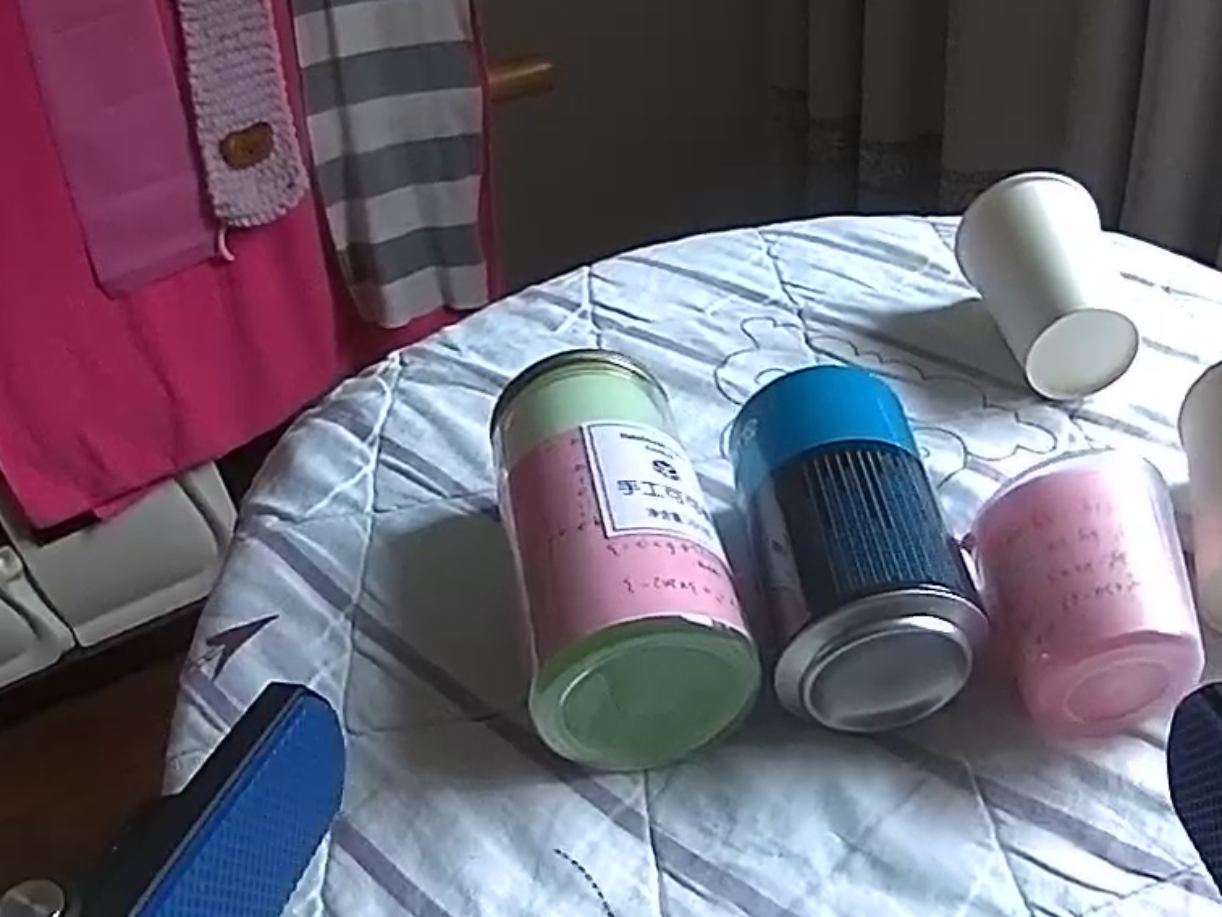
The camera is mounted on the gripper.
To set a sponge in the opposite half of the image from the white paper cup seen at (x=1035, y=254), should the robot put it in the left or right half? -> left
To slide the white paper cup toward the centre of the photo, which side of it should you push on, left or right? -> right
